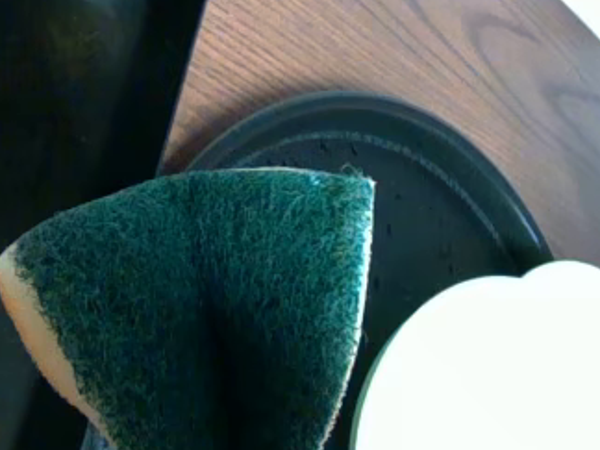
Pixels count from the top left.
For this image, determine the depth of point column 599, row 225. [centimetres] 52.6 centimetres
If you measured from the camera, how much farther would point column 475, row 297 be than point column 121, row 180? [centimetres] 12.0 centimetres
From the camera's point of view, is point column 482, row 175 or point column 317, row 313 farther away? Point column 482, row 175
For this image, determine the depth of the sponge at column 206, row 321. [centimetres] 7.7 centimetres
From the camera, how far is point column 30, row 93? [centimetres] 21.9 centimetres
